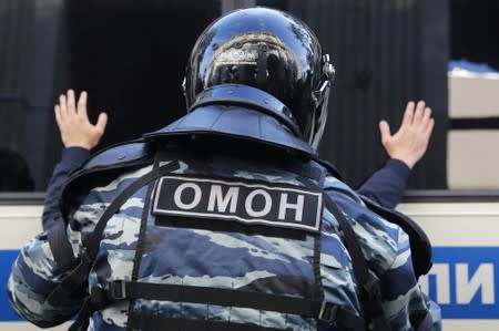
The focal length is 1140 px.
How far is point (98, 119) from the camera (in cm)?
313.0
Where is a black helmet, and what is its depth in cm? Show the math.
Pixel: (265, 65)
Edges: (201, 34), (327, 95)
Size in the image = √((327 − 201)² + (95 − 34)²) = 140 px
True size ≈ 26.4 cm
Distance = focal length × true size ÷ size in the image = 1140 × 26.4 ÷ 140 = 215.0 cm
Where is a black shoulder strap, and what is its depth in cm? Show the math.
Pixel: (97, 238)
Edges: (51, 303), (174, 161)
Size in the image = √((174 − 51)² + (303 − 161)²) = 188 px
True size ≈ 34.0 cm
Distance = focal length × true size ÷ size in the image = 1140 × 34.0 ÷ 188 = 206.2 cm
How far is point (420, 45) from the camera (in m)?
3.14
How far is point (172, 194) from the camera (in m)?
1.98
